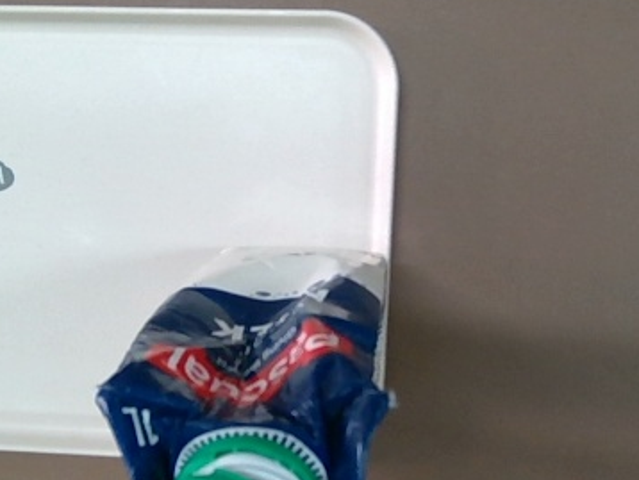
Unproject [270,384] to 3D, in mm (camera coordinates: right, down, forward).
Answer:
(-10, 30, 141)

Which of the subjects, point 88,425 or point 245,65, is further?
point 88,425

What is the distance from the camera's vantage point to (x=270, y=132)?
1.112 ft

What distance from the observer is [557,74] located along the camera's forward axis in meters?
0.34

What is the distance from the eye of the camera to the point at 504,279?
346mm

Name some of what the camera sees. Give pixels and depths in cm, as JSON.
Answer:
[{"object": "milk carton", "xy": [248, 448], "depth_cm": 12.5}]

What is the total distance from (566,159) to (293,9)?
0.491 ft

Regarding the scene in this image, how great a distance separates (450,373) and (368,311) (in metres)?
0.19

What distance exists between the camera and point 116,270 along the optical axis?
1.147ft

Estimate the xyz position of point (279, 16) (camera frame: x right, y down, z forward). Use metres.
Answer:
(-0.019, -0.103, 0.329)

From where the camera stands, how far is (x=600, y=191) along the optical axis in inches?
13.40

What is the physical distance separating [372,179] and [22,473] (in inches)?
9.65

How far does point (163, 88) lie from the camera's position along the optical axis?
0.34 meters

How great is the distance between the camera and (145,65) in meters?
0.34

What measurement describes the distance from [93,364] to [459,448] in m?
0.20

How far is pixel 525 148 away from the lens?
13.36 inches
